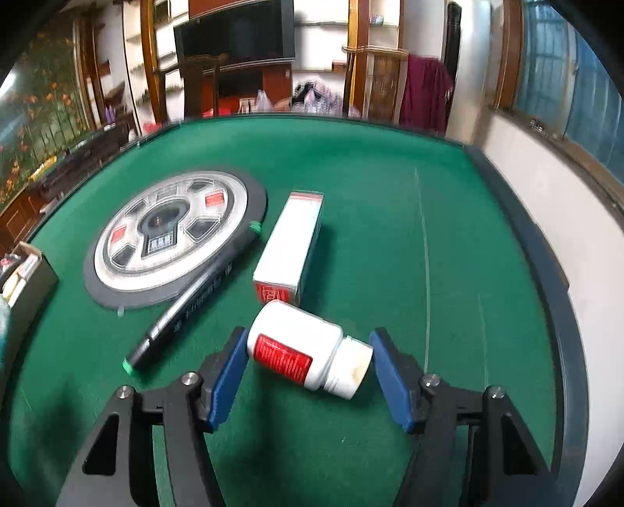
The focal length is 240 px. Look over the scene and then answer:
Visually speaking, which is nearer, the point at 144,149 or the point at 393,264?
the point at 393,264

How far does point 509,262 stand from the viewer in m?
0.187

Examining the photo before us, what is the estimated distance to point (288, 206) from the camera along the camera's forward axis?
0.188m

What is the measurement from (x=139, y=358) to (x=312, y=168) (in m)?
0.280

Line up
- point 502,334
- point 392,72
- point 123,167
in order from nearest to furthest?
point 502,334
point 123,167
point 392,72

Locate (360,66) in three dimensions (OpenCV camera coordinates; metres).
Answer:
(0.414, -1.617, 1.358)

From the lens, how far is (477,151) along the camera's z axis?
15.74 inches

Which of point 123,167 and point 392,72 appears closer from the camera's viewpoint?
point 123,167

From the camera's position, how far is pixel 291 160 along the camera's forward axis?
1.023 feet

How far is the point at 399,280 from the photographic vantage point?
174 mm

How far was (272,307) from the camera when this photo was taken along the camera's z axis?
0.391ft

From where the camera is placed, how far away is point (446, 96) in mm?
710

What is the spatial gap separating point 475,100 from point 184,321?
1.995m

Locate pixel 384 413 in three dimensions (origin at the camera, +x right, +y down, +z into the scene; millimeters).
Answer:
(43, 81, 113)

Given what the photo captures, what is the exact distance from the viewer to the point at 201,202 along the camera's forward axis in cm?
24.4

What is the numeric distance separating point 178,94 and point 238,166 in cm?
278.0

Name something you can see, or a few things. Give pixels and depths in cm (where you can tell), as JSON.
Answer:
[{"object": "cardboard box", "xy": [35, 265]}, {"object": "red-and-white carton", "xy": [293, 250], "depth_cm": 15.5}, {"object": "round grey disc", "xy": [172, 234], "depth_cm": 21.0}, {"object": "red label", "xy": [283, 359], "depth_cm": 10.6}]

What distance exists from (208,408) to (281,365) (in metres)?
0.046
